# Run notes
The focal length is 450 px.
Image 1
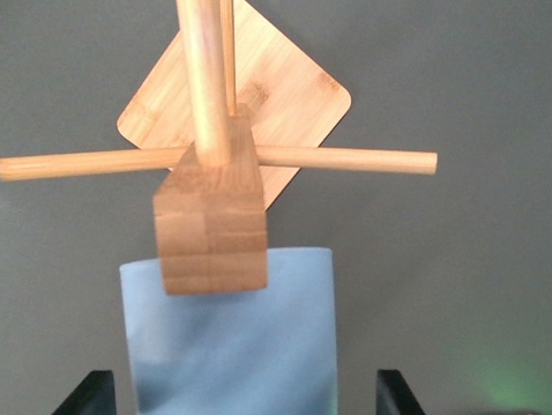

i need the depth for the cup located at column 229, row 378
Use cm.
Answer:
~13.2 cm
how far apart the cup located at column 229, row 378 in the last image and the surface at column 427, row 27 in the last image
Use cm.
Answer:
~39.7 cm
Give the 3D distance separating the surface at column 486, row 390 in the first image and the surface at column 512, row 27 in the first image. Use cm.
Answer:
~40.7 cm
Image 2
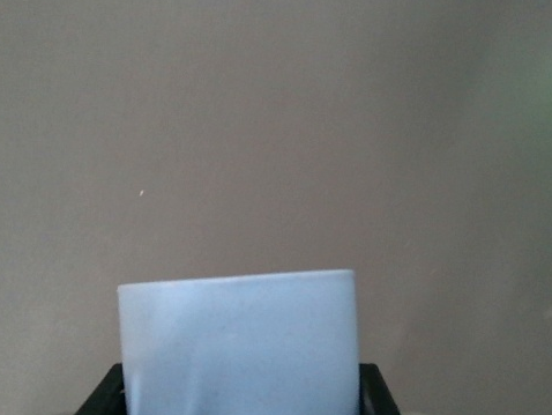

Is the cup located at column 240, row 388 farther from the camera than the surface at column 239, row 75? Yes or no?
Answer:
no
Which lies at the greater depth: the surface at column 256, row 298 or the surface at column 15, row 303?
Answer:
the surface at column 15, row 303
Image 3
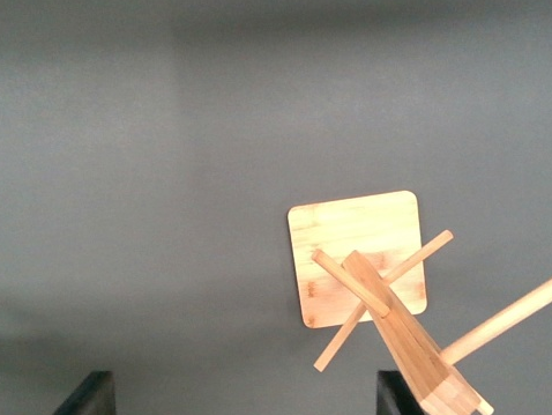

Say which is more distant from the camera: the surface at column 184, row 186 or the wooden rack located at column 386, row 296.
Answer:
the surface at column 184, row 186
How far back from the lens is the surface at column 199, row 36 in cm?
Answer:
~55.7 cm
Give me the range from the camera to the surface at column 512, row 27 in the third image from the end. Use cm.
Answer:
~43.1 cm
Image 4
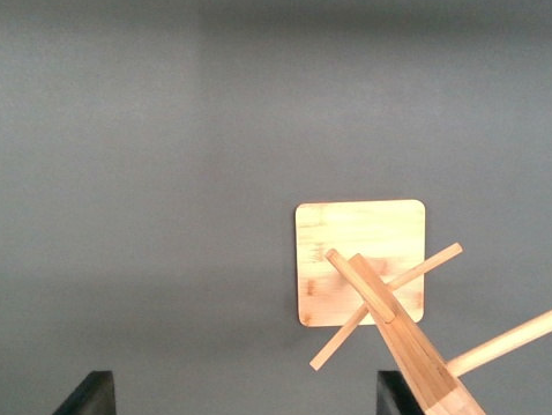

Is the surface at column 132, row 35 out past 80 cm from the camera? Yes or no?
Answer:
no
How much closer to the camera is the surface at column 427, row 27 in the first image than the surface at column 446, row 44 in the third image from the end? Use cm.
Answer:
6.8 cm
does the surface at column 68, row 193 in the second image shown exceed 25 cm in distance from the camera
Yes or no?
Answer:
yes
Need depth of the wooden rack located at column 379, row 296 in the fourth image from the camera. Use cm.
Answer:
~35.4 cm
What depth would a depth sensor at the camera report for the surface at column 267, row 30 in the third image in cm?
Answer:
~55.6 cm
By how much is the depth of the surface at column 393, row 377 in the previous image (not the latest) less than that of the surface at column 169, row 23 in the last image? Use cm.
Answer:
41.3 cm
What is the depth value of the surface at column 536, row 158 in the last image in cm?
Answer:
~56.9 cm
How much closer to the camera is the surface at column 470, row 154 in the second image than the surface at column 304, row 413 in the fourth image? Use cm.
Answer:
8.7 cm
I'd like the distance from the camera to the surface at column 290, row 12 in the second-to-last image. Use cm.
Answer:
~55.5 cm
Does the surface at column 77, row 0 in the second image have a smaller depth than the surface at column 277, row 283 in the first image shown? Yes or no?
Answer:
no
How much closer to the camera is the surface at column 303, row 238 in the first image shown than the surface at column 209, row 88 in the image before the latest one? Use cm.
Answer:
9.4 cm
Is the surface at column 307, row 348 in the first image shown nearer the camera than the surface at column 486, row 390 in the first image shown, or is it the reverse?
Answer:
the surface at column 307, row 348 in the first image shown
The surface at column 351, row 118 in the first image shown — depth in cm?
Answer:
~44.1 cm
